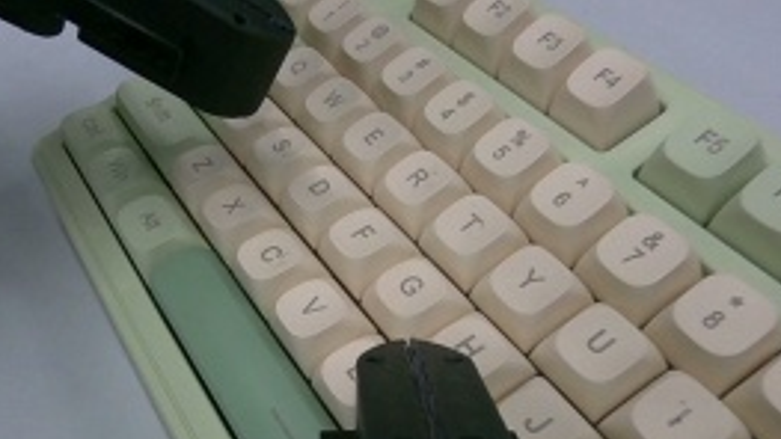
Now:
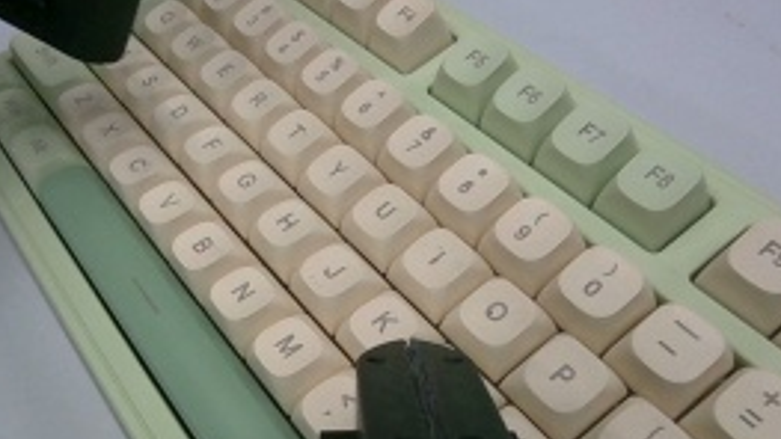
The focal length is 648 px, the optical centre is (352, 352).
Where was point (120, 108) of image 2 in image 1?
[244, 177]
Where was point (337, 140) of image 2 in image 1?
[521, 237]
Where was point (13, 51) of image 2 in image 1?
[118, 100]
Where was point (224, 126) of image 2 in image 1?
[371, 206]
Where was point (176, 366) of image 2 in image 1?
out of view
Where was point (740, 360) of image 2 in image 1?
out of view
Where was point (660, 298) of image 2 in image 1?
out of view
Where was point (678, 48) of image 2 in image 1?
out of view
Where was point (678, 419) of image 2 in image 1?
out of view
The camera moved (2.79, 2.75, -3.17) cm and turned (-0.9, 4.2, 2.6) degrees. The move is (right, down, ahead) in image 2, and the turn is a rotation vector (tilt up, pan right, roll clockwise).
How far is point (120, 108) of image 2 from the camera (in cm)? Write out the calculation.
Same point in image 1: (244, 177)
Lens distortion: small
With the camera's turn undone = (244, 177) rotated by (0.9, -4.2, -2.6) degrees = (186, 169)
Shift in x = 186 − 120 = 66 px
Pixels from centre = 186 − 352 = -166 px
Depth = (focal length × move right − pixels from centre × move ahead) / shift = (648 × 2.79 − (-166) × (-3.17)) / 66 = (1807.92 − 526.22) / 66 = 1281.7 / 66 = 19.4 cm
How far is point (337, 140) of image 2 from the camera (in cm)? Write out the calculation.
Same point in image 1: (521, 237)
Lens distortion: small
With the camera's turn undone = (521, 237) rotated by (0.9, -4.2, -2.6) degrees = (466, 222)
Shift in x = 466 − 337 = 129 px
Pixels from centre = 466 − 352 = 114 px
Depth = (focal length × move right − pixels from centre × move ahead) / shift = (648 × 2.79 − 114 × (-3.17)) / 129 = (1807.92 − (-361.38)) / 129 = 2169.3 / 129 = 16.8 cm
